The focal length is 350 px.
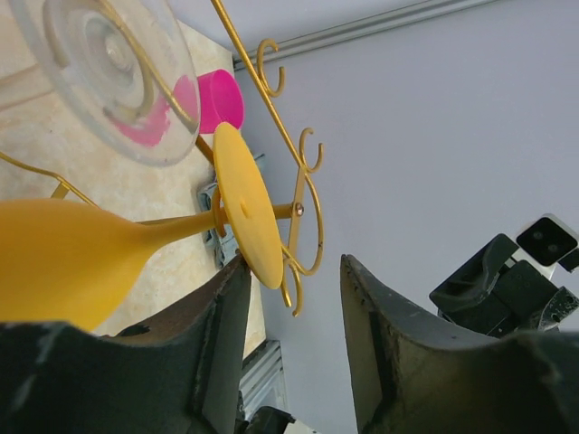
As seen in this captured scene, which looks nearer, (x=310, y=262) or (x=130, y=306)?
(x=130, y=306)

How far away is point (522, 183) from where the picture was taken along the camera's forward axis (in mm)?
693

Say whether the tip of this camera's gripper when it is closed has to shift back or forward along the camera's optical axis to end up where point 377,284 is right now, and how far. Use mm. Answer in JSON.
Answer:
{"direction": "back", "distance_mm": 41}

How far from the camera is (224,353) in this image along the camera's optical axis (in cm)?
9.2

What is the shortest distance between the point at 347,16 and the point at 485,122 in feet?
1.187

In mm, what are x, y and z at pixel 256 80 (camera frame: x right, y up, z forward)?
(-22, 82, 210)

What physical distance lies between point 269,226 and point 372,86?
69.4cm

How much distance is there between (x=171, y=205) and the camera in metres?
0.605

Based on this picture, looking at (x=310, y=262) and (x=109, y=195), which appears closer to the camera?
(x=109, y=195)

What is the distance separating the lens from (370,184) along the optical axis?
0.799 metres

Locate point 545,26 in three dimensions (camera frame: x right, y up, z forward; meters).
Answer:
(0.472, 0.359, 0.658)

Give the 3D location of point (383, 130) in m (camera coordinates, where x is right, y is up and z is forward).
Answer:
(0.196, 0.192, 0.779)

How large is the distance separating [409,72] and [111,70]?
2.514 feet

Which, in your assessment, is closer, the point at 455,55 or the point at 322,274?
the point at 455,55

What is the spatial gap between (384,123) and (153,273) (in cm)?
56.0

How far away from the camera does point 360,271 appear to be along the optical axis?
0.402 feet

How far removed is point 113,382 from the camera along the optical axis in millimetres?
44

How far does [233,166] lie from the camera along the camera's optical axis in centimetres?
14.9

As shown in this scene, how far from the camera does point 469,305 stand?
0.974ft

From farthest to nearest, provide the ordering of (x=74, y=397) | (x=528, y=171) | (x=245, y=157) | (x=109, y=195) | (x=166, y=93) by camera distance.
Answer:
1. (x=528, y=171)
2. (x=109, y=195)
3. (x=245, y=157)
4. (x=166, y=93)
5. (x=74, y=397)

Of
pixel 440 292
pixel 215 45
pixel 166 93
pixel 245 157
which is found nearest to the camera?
pixel 166 93

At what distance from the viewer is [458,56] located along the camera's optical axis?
71.3 centimetres

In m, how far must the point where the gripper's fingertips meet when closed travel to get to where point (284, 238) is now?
0.722

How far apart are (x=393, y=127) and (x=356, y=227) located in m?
0.237

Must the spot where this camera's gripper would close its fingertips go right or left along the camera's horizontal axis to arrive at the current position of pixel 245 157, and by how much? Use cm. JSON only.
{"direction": "left", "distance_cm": 2.4}

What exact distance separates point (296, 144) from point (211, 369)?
0.803 m

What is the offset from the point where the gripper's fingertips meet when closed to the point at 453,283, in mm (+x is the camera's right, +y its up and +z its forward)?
(155, -45, 193)
